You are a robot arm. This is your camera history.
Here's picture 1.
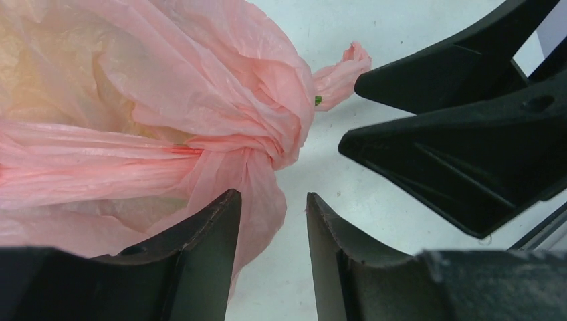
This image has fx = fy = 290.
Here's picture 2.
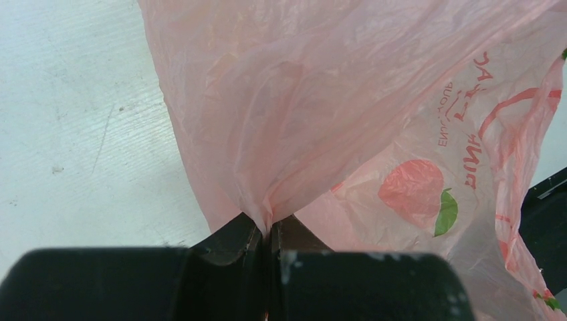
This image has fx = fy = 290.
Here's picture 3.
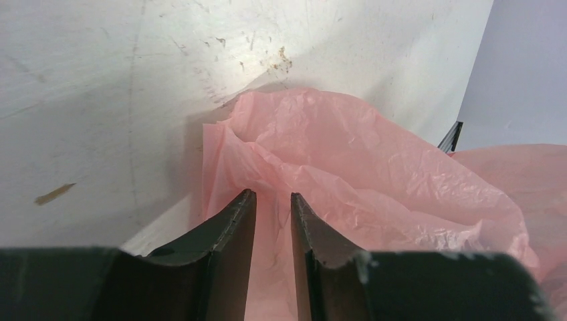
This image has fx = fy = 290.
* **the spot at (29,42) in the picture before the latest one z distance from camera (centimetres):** 23
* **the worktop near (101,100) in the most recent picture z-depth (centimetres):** 10
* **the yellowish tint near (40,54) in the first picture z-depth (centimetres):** 16
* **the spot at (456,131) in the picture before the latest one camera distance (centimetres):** 27
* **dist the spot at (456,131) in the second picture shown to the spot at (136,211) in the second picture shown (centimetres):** 30
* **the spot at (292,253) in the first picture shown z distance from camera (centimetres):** 30
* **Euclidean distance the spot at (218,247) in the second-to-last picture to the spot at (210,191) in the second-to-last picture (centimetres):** 19
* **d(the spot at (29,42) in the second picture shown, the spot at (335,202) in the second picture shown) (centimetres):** 29
